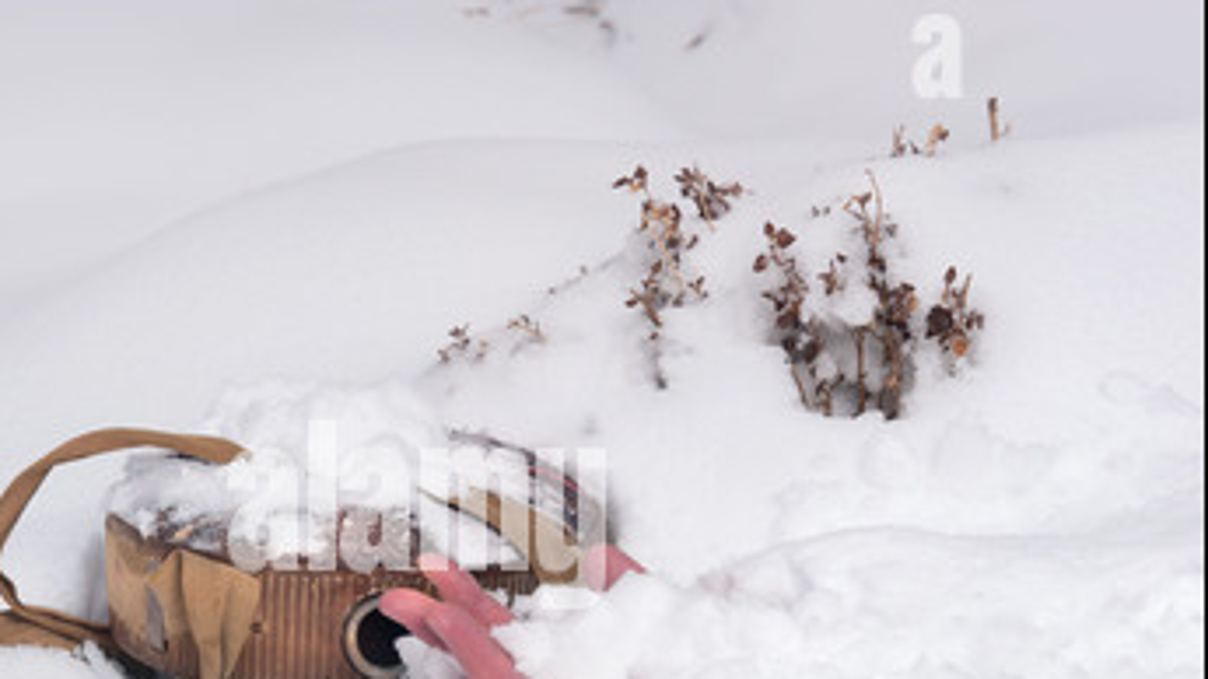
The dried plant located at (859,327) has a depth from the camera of 1.76 m.
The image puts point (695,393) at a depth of 1.80 m.
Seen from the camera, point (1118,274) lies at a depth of 1.73 m.
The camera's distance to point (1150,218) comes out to 1.76 m.
